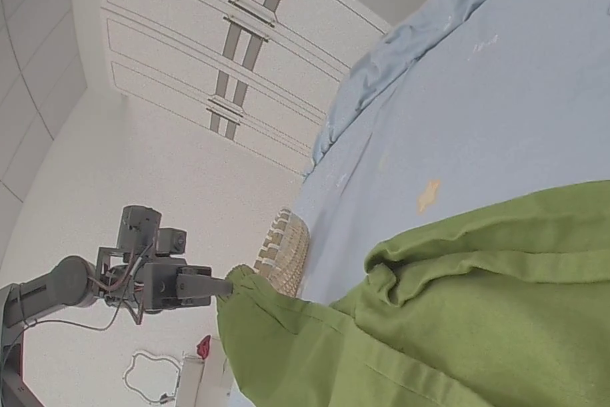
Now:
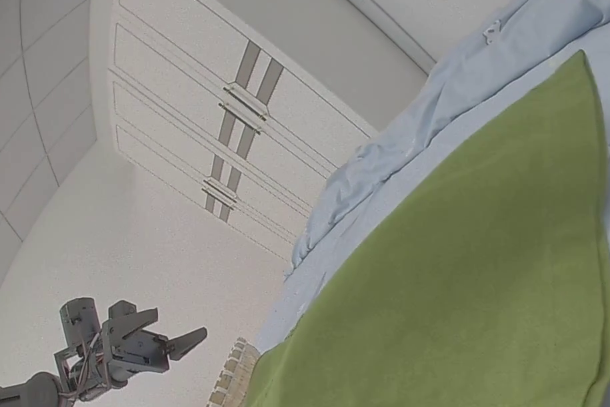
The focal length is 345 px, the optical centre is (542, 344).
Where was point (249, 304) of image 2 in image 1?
[261, 220]
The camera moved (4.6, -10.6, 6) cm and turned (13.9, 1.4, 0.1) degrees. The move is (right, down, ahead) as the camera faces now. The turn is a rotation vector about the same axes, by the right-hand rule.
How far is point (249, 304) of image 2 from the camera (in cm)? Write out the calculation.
Same point in image 1: (261, 220)
Lens distortion: too large to triangulate
Estimated depth ≈ 201.5 cm
